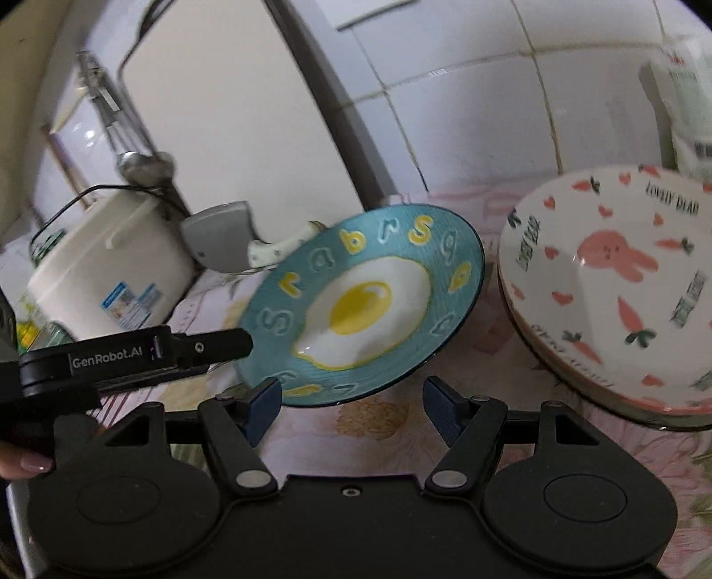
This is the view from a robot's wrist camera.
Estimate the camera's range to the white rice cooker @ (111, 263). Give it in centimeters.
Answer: 35.9 centimeters or so.
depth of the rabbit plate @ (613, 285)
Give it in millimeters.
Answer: Its depth is about 146 millimeters.
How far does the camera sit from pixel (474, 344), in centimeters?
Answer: It's roughly 19.0 centimeters from the lens.
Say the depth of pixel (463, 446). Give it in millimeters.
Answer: Estimated at 69 millimeters.
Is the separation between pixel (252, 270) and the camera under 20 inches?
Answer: yep
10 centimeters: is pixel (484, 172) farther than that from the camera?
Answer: yep
